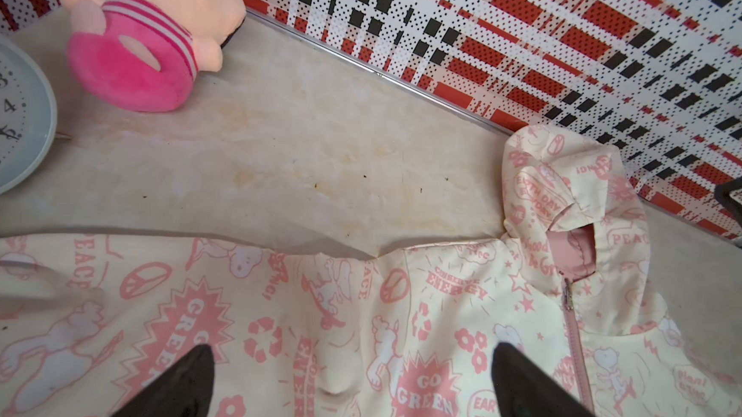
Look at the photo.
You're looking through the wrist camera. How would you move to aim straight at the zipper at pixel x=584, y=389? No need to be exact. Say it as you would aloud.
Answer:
right nine inches; down eight inches
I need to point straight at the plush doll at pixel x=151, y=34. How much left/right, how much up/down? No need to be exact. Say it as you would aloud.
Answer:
left six inches; up four inches
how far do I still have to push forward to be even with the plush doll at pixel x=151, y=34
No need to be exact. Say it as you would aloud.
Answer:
eight inches
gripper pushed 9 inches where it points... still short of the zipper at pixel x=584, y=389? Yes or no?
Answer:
no
